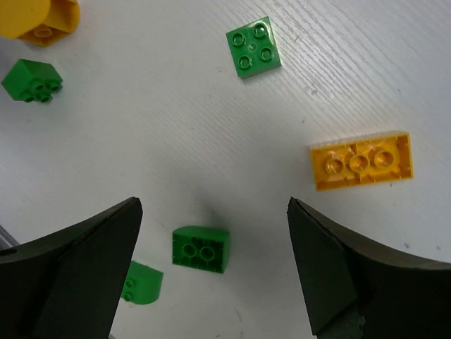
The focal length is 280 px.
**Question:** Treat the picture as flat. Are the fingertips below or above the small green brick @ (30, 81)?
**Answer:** Below.

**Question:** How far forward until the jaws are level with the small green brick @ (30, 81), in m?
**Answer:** 0.122 m.

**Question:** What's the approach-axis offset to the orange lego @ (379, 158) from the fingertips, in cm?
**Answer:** 4.9 cm.

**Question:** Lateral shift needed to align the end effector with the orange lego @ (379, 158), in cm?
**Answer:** Right 11.4 cm.

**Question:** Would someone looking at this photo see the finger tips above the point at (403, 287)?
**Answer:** Yes.

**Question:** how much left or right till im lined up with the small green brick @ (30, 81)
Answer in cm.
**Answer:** Left 15.9 cm.

